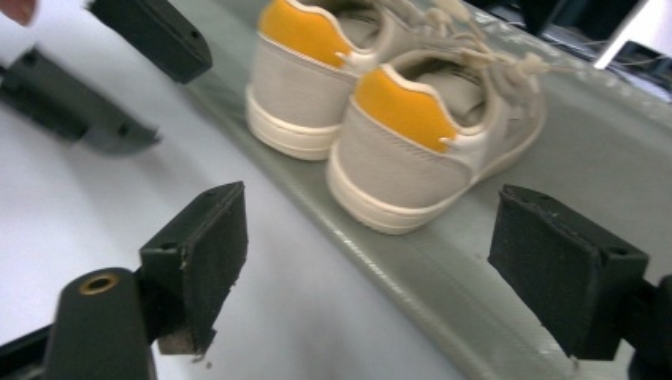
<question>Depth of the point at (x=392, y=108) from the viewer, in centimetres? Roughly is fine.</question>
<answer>approx. 12 cm</answer>
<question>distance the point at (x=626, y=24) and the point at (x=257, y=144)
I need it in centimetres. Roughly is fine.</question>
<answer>approx. 166 cm</answer>
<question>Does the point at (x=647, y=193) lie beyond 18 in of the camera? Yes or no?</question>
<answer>no</answer>
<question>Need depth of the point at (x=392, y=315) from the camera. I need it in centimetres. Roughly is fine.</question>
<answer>approx. 14 cm</answer>
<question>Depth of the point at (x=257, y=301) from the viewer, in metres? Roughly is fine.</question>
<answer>approx. 0.14 m</answer>
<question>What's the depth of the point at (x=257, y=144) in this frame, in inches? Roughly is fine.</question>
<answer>approx. 7 in</answer>
